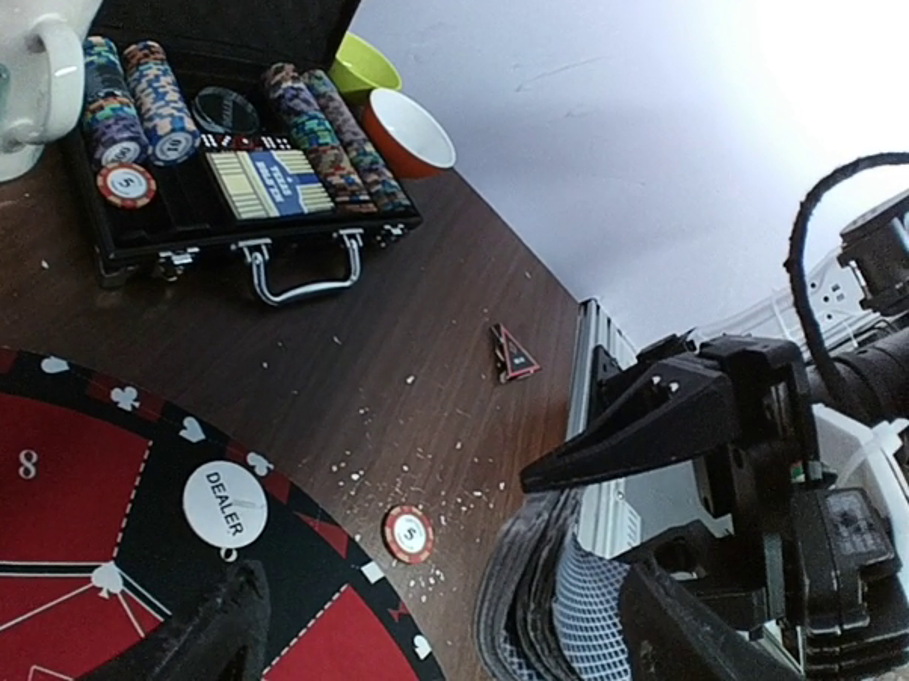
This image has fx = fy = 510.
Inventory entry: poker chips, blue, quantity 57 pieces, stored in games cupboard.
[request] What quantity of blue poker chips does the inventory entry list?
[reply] 57 pieces
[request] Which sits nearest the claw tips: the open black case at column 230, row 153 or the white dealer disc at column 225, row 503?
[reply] The white dealer disc.
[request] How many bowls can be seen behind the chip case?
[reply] There are two bowls.
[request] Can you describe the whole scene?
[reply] A dark wooden table holds an open case of poker chips and part of a red and black playing mat, with crumbs scattered on the wood. A mug and some bowls are near the case, and a pale wall is behind. Black robotic gripper parts and a cable take up the right side.
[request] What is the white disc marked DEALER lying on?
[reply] The red and black playing mat
